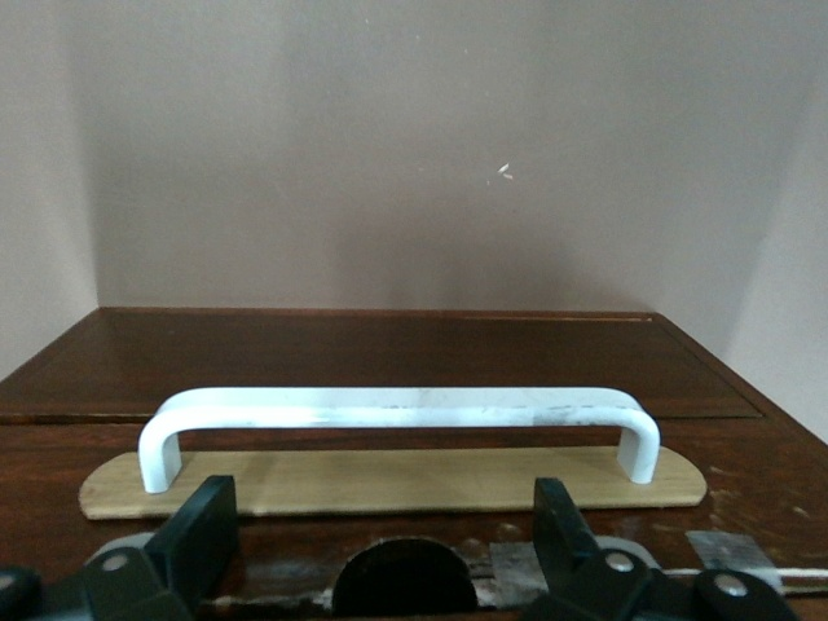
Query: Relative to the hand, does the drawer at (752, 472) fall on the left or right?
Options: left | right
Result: right
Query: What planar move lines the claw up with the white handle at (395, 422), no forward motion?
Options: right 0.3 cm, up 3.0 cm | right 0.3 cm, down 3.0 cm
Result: right 0.3 cm, up 3.0 cm
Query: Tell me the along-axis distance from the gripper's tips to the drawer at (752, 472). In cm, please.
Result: 1.9 cm
